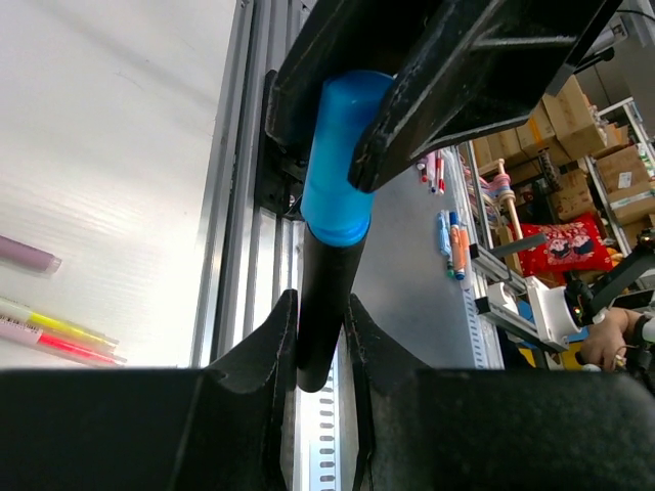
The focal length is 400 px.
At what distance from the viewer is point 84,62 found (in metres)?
0.322

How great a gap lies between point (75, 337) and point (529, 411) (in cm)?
28.3

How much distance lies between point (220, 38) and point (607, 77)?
169.26 inches

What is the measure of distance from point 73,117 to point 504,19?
31.9cm

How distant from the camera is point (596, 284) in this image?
0.895 metres

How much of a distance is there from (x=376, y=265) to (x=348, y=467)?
0.247 meters

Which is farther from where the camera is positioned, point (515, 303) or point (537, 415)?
point (515, 303)

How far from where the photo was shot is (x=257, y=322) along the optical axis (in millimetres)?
362

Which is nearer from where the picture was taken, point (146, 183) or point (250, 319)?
point (146, 183)

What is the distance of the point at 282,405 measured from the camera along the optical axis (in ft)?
0.268

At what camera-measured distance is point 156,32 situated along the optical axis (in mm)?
391

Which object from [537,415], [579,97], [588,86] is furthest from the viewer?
[588,86]

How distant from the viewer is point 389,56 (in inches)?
3.68

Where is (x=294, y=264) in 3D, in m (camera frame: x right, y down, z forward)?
(-0.036, 0.016, 0.419)

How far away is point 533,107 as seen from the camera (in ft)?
0.388

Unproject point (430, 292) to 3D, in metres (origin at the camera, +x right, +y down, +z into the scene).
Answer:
(0.157, 0.066, 0.619)

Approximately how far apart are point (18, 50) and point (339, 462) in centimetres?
42.7

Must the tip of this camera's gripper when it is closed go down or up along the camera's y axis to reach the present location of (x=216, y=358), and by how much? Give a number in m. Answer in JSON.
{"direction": "down", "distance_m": 0.071}

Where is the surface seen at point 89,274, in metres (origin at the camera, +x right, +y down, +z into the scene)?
(-0.164, 0.017, 0.271)

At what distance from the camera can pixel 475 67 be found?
9.2 cm

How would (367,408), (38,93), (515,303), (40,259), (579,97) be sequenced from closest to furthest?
(367,408) < (40,259) < (38,93) < (515,303) < (579,97)

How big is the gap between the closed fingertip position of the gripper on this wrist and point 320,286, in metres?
0.031

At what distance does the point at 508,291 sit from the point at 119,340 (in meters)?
0.794

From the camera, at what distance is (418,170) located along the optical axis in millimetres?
746

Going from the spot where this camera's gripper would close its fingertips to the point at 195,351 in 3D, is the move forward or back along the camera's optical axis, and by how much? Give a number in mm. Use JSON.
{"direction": "forward", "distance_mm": 165}

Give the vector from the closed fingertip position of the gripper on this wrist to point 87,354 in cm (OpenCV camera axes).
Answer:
(-15.3, 4.8, 10.3)

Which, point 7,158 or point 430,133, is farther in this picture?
point 7,158
